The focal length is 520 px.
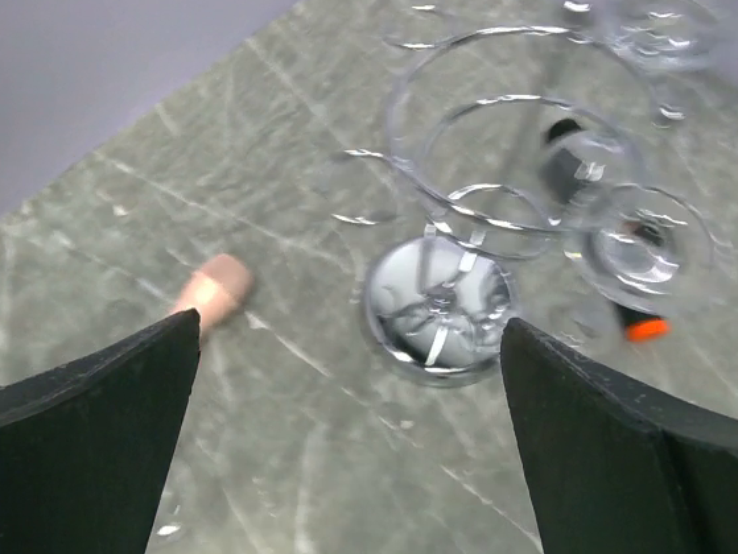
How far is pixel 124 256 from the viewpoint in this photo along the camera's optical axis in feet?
1.656

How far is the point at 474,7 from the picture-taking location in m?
0.696

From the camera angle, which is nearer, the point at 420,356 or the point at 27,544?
the point at 27,544

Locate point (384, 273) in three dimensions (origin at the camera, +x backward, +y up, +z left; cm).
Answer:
(-50.0, 0.3, -1.5)

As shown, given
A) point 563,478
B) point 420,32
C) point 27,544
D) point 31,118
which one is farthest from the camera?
point 420,32

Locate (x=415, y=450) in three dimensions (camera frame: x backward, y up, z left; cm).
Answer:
(-42.5, -14.2, -3.8)

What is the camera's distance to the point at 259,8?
25.64 inches

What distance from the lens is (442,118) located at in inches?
23.52

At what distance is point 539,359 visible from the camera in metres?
0.115

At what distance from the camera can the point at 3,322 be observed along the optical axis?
1.542ft

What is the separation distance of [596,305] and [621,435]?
44.7 cm

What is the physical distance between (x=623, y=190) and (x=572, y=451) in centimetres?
19.1

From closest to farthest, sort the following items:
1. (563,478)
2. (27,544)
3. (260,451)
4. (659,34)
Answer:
(27,544) → (563,478) → (659,34) → (260,451)

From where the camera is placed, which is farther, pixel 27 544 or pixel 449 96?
pixel 449 96

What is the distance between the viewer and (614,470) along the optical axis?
8.0 centimetres

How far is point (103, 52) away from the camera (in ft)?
1.698

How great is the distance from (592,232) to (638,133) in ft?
1.409

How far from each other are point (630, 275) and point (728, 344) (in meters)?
0.325

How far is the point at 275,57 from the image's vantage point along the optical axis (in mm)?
640

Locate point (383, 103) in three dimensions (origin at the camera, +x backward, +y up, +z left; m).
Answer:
(-0.607, 0.206, -0.017)

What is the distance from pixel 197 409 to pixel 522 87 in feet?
1.681

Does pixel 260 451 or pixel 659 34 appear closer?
pixel 659 34

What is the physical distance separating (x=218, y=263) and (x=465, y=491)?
280 mm
